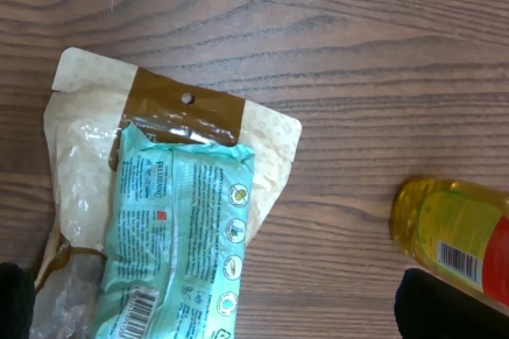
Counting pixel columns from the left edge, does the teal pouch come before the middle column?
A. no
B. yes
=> B
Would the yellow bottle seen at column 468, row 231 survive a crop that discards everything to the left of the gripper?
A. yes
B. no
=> A
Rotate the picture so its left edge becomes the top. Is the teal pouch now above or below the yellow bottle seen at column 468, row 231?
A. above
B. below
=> A
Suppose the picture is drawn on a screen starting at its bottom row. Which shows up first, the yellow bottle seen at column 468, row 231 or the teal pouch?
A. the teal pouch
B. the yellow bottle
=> A
